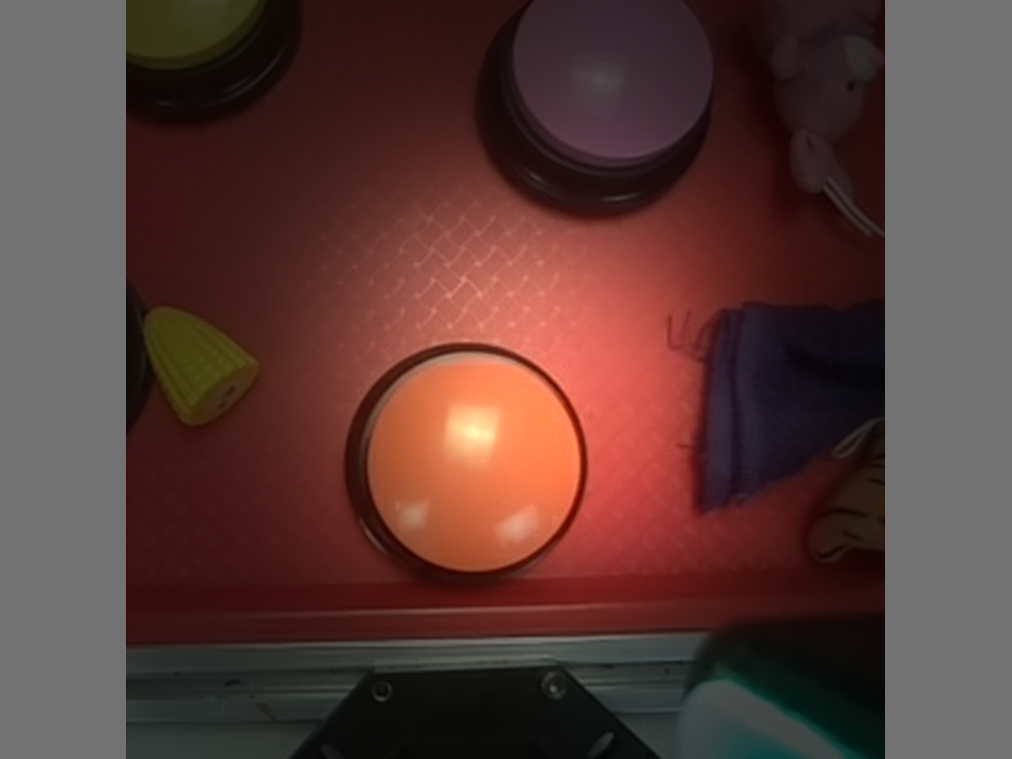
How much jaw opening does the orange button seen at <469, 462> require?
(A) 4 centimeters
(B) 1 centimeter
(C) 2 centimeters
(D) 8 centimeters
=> (D) 8 centimeters
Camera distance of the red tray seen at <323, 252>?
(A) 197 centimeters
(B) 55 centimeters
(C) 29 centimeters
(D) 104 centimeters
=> (C) 29 centimeters
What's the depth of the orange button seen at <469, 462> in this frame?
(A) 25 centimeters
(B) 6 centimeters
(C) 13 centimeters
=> (A) 25 centimeters
